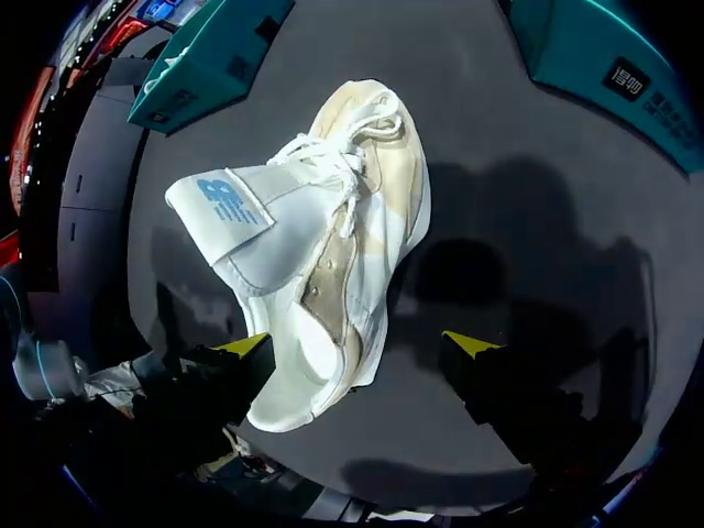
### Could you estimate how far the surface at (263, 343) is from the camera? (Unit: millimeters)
95 millimeters

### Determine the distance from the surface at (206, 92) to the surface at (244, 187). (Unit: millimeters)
364 millimeters

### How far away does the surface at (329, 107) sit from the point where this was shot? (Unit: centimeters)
15.9 centimeters

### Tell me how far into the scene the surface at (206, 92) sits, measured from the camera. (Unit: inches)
10.3 inches

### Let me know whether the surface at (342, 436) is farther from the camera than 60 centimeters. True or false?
False

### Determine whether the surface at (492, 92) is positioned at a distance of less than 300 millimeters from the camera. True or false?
True

